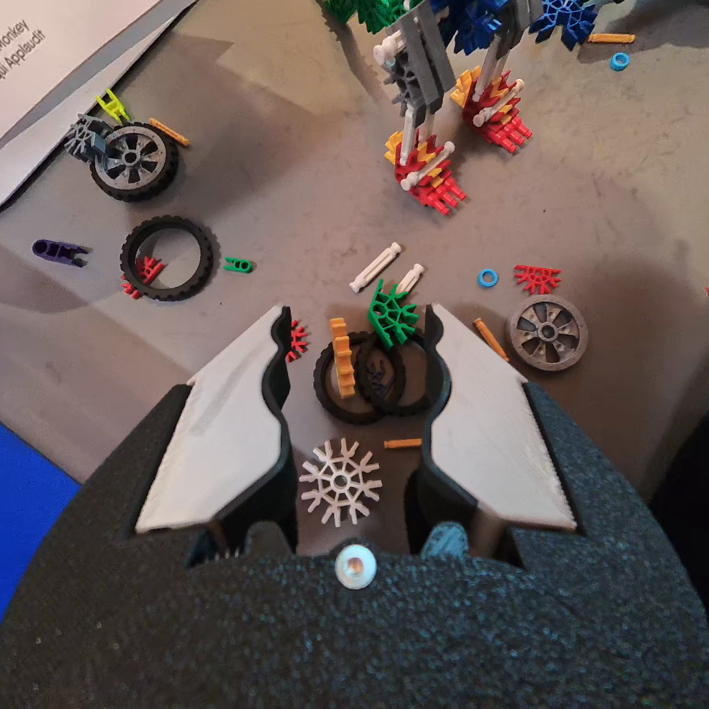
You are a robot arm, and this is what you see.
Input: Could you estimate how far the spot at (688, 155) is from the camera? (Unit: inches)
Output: 7.3 in.
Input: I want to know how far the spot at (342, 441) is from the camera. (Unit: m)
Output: 0.166 m.
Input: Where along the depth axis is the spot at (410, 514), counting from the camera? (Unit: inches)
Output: 6.5 in.
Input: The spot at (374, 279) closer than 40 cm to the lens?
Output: Yep.
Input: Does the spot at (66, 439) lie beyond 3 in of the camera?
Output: Yep.
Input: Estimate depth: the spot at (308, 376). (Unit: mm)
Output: 176 mm.
